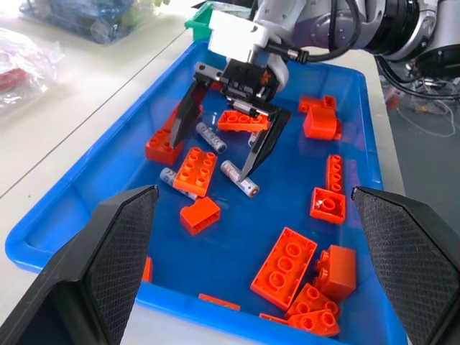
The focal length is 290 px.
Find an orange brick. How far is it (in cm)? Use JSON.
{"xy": [194, 176], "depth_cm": 26.5}
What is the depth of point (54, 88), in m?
0.401
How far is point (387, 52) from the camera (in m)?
0.304
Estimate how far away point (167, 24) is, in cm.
60.4
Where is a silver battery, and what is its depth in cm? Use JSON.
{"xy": [228, 169], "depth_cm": 28.6}
